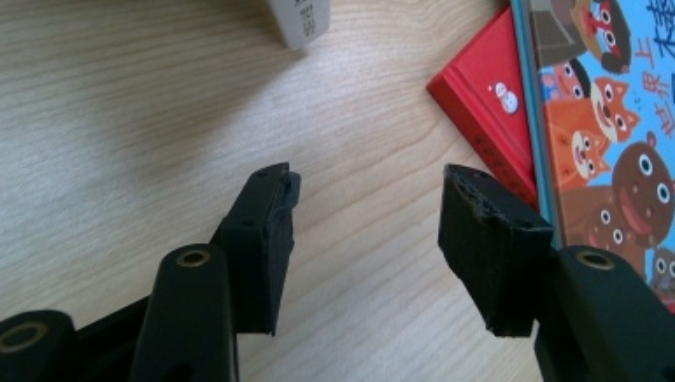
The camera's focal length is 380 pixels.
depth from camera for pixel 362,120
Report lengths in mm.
Depth: 137 millimeters.
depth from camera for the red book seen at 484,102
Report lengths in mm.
Depth: 149 millimeters.
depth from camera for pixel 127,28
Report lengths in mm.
Depth: 108 millimeters.
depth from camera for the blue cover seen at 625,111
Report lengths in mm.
Depth: 172 millimeters.
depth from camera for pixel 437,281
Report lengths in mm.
Depth: 139 millimeters.
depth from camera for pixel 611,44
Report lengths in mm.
Depth: 176 millimeters.
